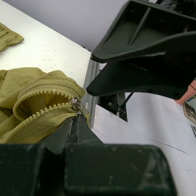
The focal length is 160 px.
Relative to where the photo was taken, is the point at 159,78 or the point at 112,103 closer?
the point at 159,78

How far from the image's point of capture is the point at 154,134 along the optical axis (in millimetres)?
550

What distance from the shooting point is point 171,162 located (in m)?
0.50

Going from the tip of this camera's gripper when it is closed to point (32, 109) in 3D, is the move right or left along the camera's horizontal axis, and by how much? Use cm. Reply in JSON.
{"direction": "left", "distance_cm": 4.6}

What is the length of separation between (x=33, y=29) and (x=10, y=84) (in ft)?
1.13

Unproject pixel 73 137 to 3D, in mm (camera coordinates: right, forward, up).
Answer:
(-15, 92, -23)

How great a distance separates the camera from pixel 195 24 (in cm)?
15.4

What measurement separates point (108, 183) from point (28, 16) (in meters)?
0.72

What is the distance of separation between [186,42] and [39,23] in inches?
23.99

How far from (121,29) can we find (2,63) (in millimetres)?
333

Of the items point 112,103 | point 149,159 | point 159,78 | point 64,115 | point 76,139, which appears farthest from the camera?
point 112,103

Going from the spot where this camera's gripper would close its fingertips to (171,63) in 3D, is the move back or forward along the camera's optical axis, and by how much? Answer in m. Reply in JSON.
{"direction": "forward", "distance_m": 0.045}

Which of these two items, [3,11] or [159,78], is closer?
[159,78]

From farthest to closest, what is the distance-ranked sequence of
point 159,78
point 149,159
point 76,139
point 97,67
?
1. point 97,67
2. point 159,78
3. point 76,139
4. point 149,159

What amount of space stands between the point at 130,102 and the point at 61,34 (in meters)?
0.39

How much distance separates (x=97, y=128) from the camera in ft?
1.33

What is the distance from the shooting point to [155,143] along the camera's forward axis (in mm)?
522

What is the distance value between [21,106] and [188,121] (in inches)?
32.10

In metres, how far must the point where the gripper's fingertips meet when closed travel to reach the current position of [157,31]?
0.11

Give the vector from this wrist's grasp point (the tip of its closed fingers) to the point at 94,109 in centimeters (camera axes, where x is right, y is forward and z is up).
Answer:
(0.8, 29.5, -1.4)

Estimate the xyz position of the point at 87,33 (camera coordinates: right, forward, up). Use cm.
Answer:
(-4.7, 71.8, 29.0)

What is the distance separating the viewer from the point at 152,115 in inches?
24.91

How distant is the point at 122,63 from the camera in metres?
0.20

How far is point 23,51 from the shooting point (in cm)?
44.7

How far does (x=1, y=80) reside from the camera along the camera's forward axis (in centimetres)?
31.6

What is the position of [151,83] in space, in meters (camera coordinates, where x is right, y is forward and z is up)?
(0.061, 0.192, 0.017)

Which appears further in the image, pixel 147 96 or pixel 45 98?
pixel 147 96
